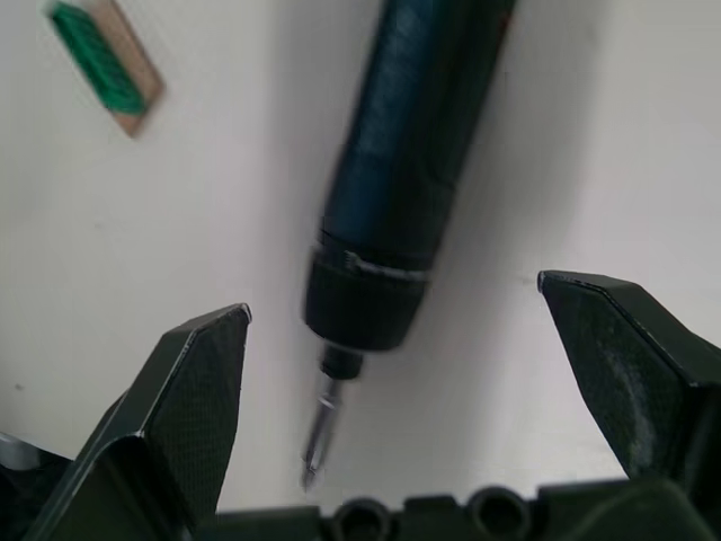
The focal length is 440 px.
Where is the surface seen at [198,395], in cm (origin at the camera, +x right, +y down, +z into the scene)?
(-2.8, 2.2, 7.5)

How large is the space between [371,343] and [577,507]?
0.295ft

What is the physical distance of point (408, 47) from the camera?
0.118m

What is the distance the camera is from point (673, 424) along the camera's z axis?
0.205 feet

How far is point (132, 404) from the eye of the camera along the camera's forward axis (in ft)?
0.211

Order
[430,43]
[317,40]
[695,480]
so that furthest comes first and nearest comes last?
1. [317,40]
2. [430,43]
3. [695,480]

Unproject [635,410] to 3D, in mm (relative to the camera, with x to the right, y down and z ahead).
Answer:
(44, 23, 70)

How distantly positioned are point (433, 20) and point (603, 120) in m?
0.072

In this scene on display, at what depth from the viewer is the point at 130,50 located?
18.8 cm

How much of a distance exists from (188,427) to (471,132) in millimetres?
110

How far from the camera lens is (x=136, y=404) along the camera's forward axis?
0.064m

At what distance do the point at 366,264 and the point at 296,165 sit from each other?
0.070 m

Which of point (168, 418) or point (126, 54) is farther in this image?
point (126, 54)

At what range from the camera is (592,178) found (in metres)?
0.151

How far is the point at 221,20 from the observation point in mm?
180

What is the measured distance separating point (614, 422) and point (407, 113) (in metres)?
0.089

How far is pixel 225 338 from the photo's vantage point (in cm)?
9.1

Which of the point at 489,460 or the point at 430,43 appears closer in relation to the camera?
the point at 430,43

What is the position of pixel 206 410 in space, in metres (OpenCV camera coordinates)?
(-0.028, 0.025, 0.077)

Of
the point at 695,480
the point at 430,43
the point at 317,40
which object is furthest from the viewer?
the point at 317,40

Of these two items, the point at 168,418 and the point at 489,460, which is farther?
the point at 489,460

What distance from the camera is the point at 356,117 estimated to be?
0.426 ft

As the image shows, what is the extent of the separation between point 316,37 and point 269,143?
1.78 inches
